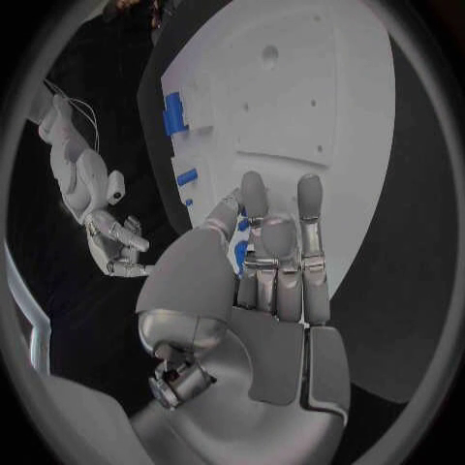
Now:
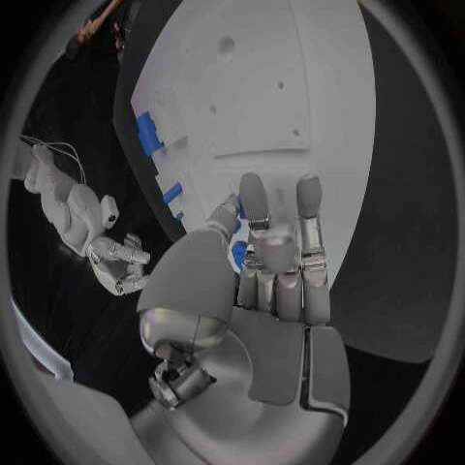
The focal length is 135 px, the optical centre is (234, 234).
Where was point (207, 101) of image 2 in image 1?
[242, 98]
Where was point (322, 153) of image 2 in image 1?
[339, 173]
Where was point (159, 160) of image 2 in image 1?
[179, 142]
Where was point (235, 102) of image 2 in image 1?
[269, 106]
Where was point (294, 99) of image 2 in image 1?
[323, 118]
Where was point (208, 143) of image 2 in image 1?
[234, 138]
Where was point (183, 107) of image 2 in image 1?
[216, 97]
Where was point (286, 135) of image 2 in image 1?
[311, 148]
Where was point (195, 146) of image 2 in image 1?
[220, 137]
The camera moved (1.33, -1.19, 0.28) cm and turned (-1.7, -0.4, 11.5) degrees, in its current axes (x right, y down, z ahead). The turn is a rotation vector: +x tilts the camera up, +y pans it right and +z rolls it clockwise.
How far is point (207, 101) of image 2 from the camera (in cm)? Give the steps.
Same point in image 1: (242, 98)
Lens distortion: too large to triangulate
Estimated depth ≈ 11.8 cm
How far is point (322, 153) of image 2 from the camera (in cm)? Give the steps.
Same point in image 1: (339, 173)
Lens distortion: too large to triangulate
Estimated depth ≈ 9.4 cm
